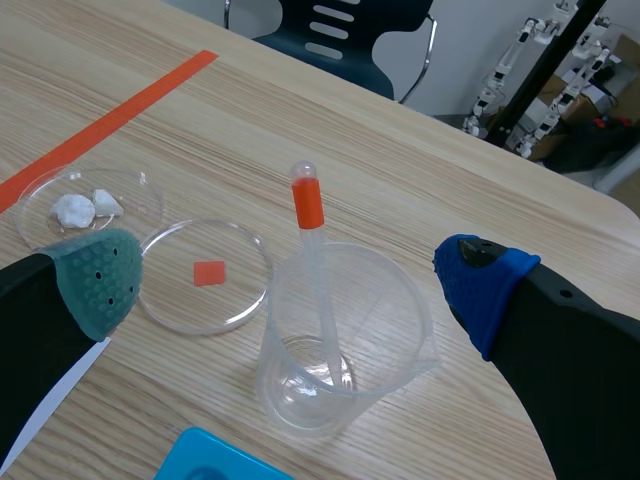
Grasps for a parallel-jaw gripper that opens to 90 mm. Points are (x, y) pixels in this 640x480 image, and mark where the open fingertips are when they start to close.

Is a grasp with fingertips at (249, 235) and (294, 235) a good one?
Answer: No

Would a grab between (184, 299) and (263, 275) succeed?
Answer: No

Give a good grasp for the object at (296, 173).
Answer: [[250, 351], [295, 332]]

